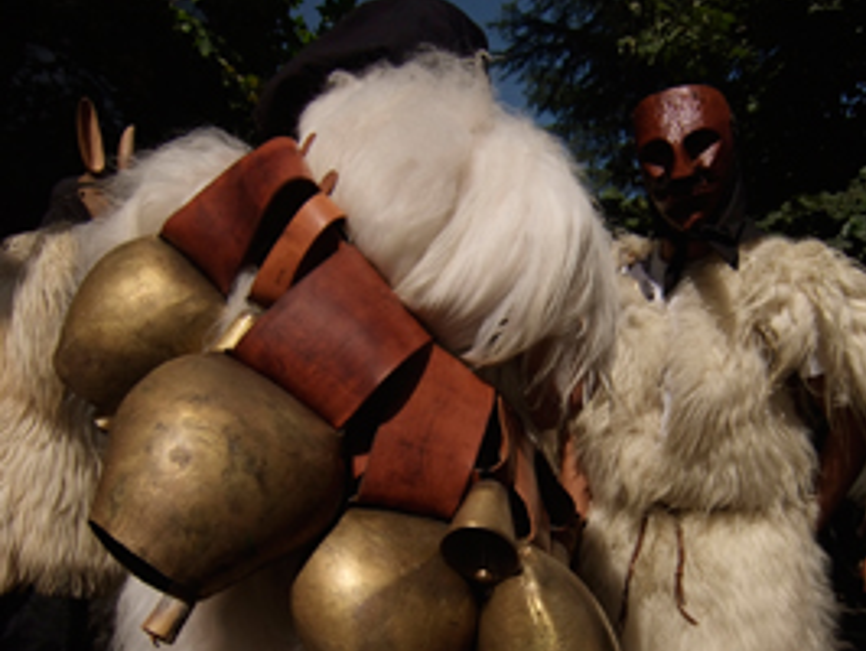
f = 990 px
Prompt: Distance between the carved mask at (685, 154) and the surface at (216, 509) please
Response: roughly 1.05 m

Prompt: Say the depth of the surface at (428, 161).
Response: roughly 1.07 m

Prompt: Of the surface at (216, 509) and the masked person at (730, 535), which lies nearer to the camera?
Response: the surface at (216, 509)

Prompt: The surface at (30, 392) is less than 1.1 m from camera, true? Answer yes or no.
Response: no

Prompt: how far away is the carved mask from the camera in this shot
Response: roughly 1.62 m

